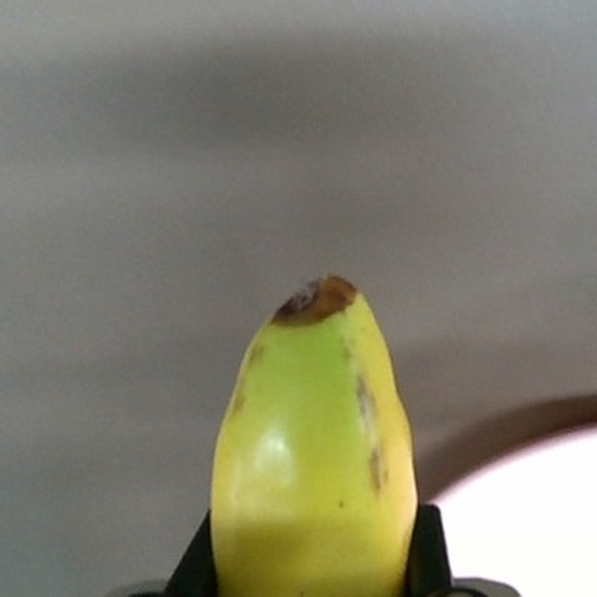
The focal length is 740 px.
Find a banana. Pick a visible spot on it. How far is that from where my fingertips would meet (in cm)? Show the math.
Where the fingertips would meet: at (322, 544), depth ≈ 16.4 cm
Banana: at (313, 493), depth ≈ 12.0 cm
Ahead = object depth - fingertip depth = 12.0 - 16.4 = -4.4 cm
Right of the fingertips ≈ 0.2 cm
Down from the fingertips ≈ -2.4 cm
Distance = √(ahead² + right² + down²) = √((-4.4)² + 0.2² + (-2.4)²) = 5.0 cm
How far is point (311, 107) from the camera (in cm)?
22.3
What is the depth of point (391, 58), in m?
0.216
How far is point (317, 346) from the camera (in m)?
0.124
